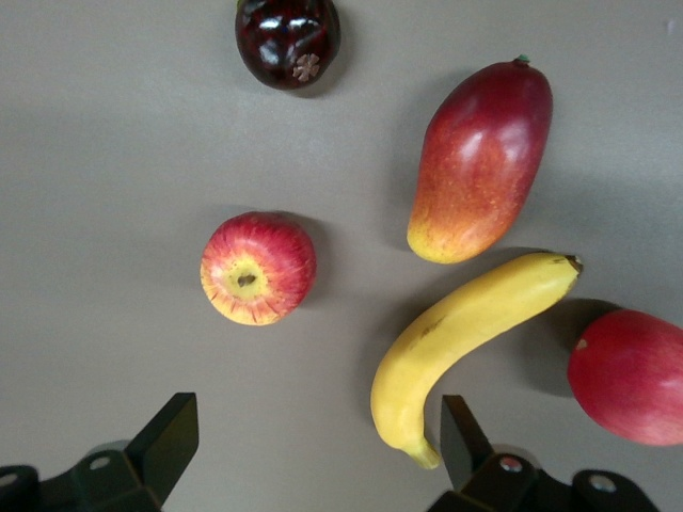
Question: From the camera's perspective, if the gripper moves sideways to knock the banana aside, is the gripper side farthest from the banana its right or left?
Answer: left

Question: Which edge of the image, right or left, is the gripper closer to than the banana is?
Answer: left

